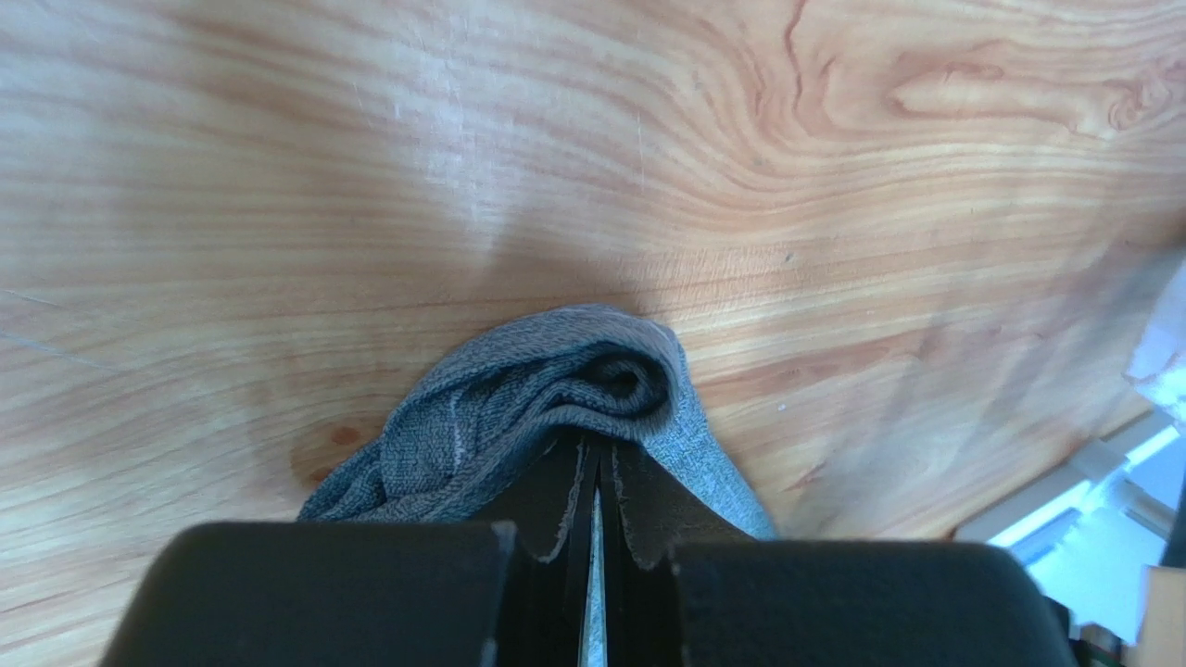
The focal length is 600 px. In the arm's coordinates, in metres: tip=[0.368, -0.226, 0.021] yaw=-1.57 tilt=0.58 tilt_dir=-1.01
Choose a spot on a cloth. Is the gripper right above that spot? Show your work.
Cloth: at (578, 367)
Spot straight below the gripper: (578, 392)
Gap right in the picture ≈ -0.006 m
Gap up in the picture ≈ 0.017 m
Picture right, in the arm's axes = (cos(yaw), sin(yaw)) = (cos(-1.57), sin(-1.57)) = (0.001, -1.000)
Picture up, in the arm's axes = (-sin(yaw), cos(yaw)) = (1.000, 0.001)
Move = gap right * picture right + gap up * picture up = -0.006 * (0.001, -1.000) + 0.017 * (1.000, 0.001) = (0.017, 0.006) m
New position = tip + move = (0.368, -0.226) + (0.017, 0.006) = (0.385, -0.220) m
Length of the move = sqrt(0.017^2 + 0.006^2) = 0.018 m
Lined up (within 0.02 m)? 0.018 < 0.02, so yes
